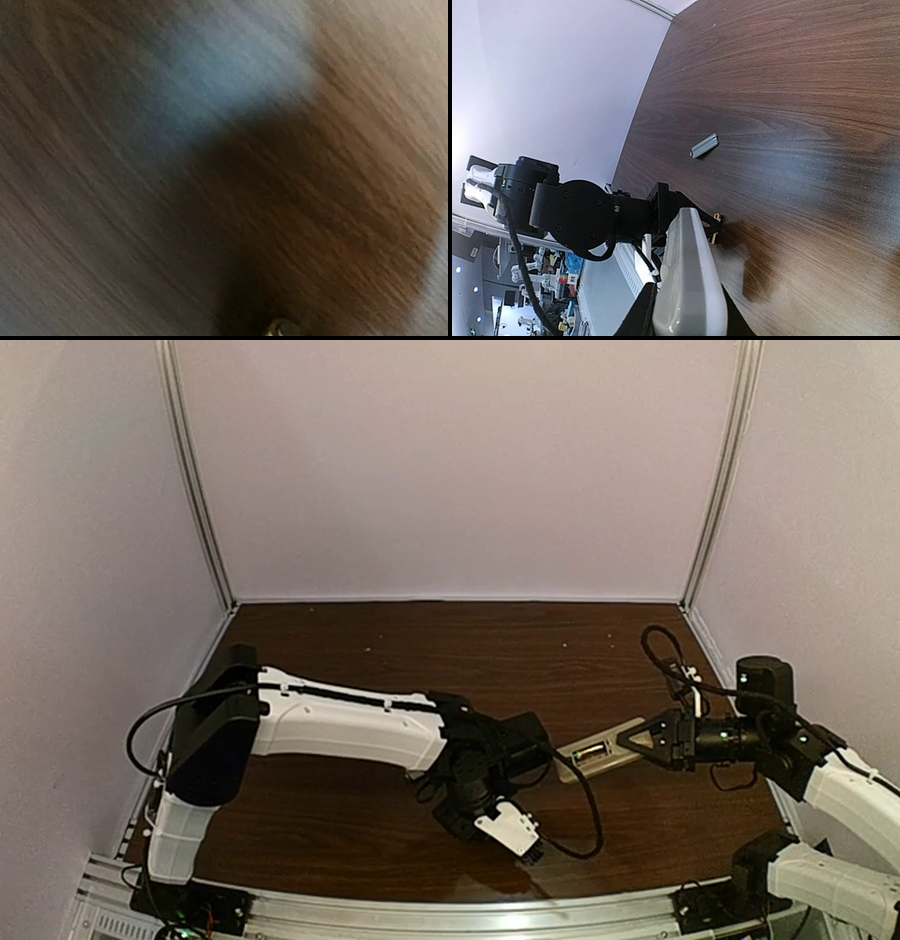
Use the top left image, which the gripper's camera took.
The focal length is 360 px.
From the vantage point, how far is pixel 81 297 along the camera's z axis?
104 mm

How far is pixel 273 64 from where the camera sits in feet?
0.219

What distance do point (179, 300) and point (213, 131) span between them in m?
0.048

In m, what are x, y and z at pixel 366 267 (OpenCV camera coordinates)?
(0.032, 0.022, 0.076)

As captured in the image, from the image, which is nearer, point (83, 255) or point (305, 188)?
point (305, 188)

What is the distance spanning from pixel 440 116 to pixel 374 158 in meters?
0.016

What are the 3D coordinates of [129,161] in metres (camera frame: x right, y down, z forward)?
(-0.022, -0.002, 0.082)

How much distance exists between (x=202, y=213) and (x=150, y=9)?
0.046 meters

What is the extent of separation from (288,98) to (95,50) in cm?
4.4

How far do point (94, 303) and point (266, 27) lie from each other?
9.2cm

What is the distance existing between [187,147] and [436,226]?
2.24 inches

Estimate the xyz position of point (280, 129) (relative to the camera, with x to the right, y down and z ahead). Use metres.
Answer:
(0.011, -0.008, 0.071)

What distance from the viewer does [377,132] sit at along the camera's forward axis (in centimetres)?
6.6

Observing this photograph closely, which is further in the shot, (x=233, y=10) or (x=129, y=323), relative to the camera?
(x=129, y=323)

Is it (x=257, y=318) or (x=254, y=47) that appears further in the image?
(x=257, y=318)

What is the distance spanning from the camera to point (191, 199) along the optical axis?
8.1 centimetres

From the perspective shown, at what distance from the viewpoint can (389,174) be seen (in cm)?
6.8

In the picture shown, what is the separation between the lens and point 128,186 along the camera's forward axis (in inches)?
3.32

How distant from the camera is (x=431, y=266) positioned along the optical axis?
0.234ft

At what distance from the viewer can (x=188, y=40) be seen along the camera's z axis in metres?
0.069

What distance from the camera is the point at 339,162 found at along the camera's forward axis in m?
0.070
